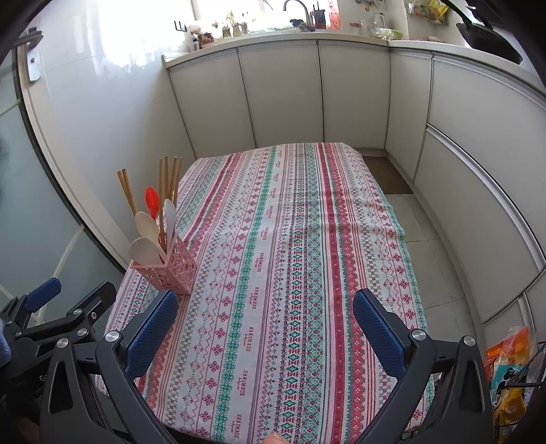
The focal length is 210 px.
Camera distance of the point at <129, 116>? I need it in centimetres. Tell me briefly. The point at <129, 116> appears at a camera distance of 63.0 centimetres.
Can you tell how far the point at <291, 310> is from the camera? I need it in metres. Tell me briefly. From where the picture was taken, the point at <291, 310> is about 0.318 metres away.
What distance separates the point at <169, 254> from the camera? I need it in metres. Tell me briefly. In camera coordinates, the point at <169, 254> has a depth of 0.295 metres.
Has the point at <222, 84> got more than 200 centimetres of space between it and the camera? no
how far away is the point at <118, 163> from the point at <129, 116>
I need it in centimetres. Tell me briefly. Between the point at <129, 116> and the point at <118, 163>, the distance is 21.7 centimetres.
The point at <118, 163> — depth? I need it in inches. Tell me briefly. The range from the camera to the point at <118, 163> is 24.0 inches.
